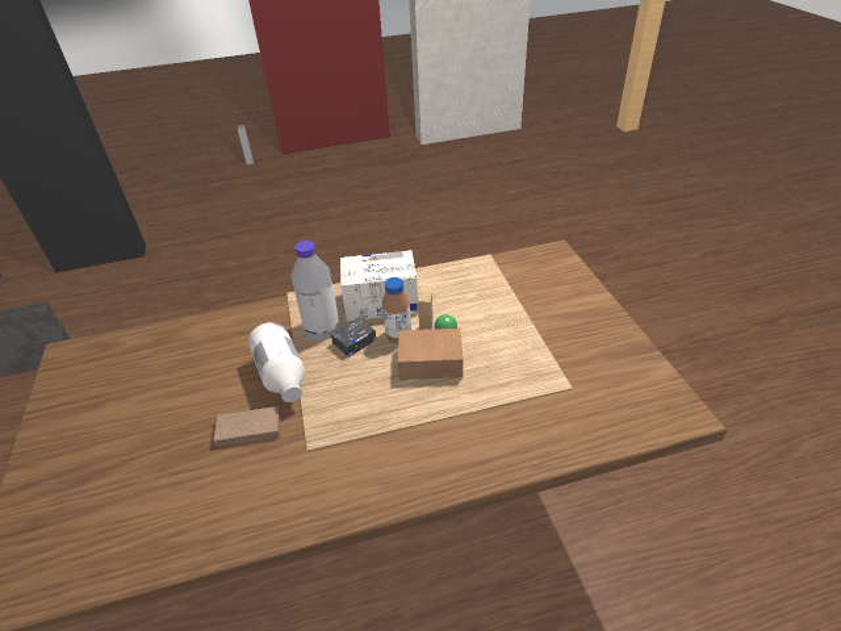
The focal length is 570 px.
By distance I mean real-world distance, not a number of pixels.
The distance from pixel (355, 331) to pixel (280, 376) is 16.0 cm.
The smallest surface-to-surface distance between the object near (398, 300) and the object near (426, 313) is 1.4 cm.
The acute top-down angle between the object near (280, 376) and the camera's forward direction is 24°.
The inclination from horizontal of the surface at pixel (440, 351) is 0°.
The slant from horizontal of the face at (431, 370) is 90°.
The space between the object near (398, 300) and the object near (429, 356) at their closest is 1.1 cm.
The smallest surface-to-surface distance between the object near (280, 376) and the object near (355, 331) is 6.5 cm.
